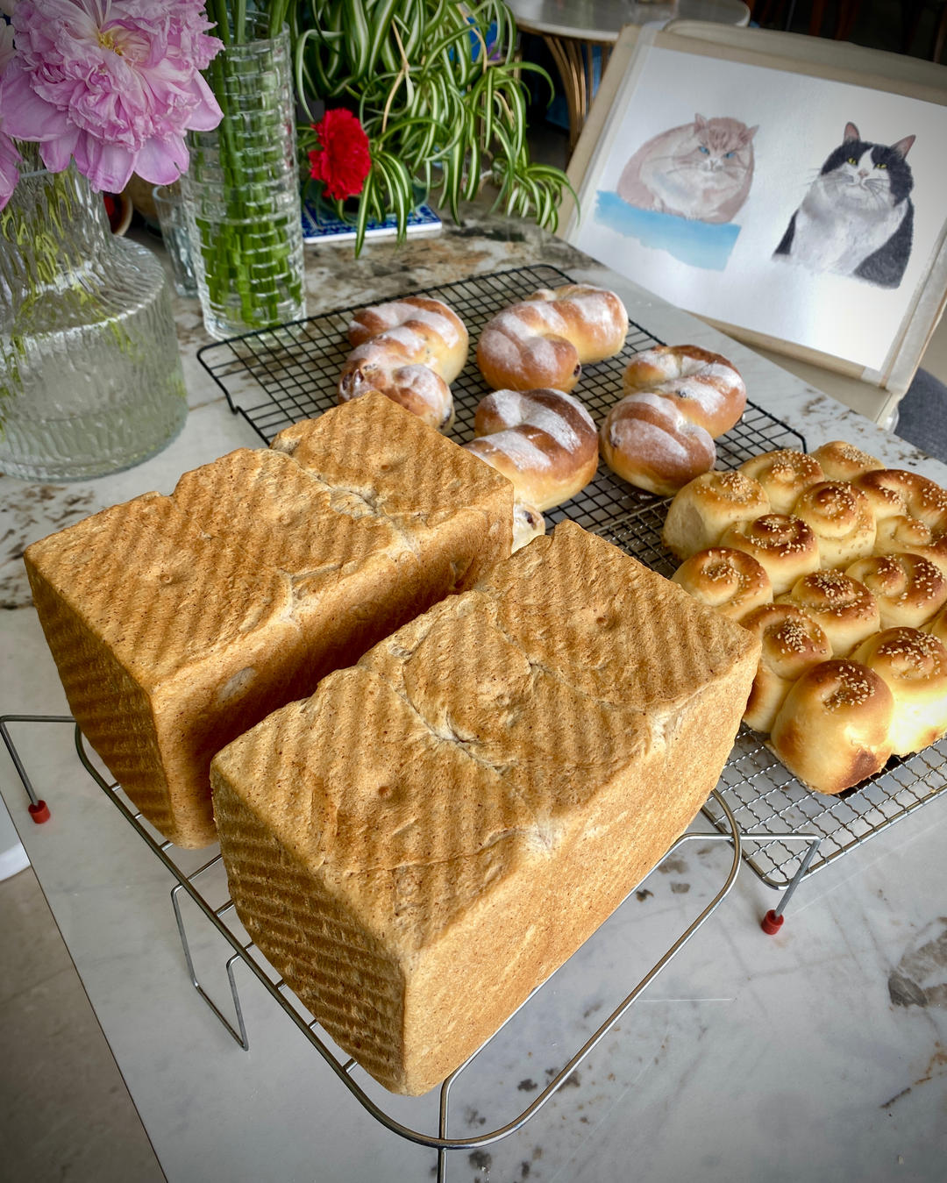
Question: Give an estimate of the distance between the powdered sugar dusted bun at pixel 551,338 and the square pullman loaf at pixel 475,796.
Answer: 40.4cm

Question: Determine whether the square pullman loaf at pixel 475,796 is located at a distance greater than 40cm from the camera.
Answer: yes

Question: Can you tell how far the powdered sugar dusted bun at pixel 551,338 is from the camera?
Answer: Roughly 83.2cm.

